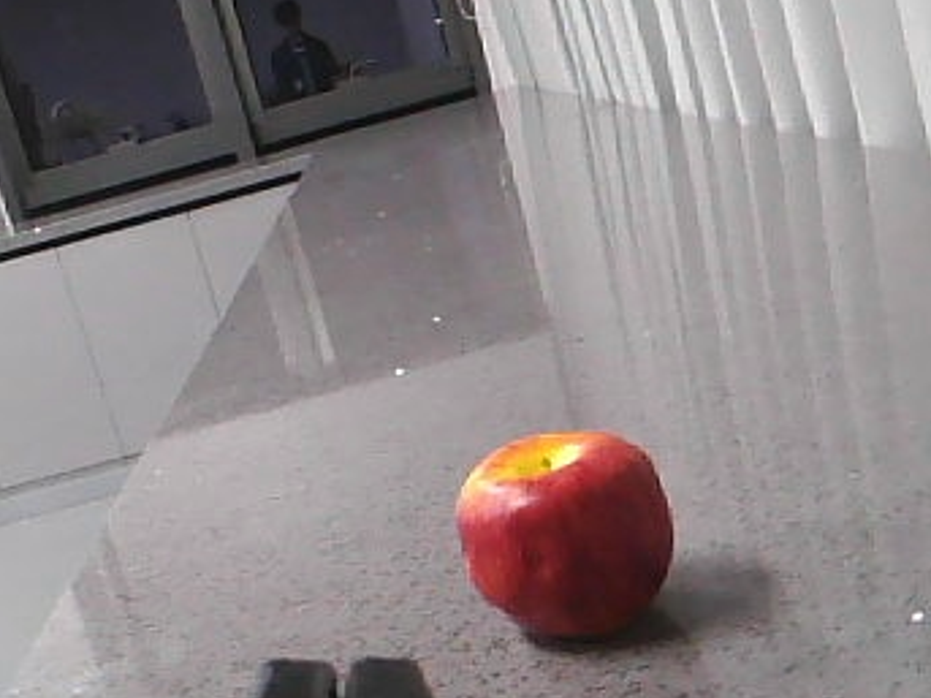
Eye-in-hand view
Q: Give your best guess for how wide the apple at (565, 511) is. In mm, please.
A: 69
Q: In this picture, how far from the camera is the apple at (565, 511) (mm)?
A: 429
